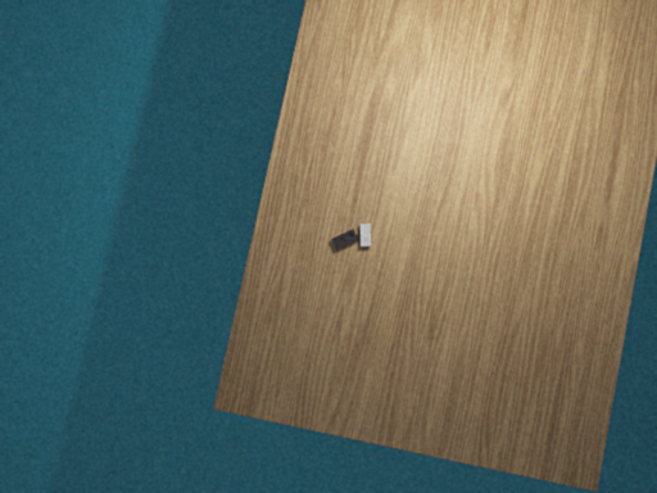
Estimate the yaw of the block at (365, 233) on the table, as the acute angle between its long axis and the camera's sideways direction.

88 deg

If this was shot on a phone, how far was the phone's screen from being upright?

87 deg

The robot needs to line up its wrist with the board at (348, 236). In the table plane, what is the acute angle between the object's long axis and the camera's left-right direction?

25 deg

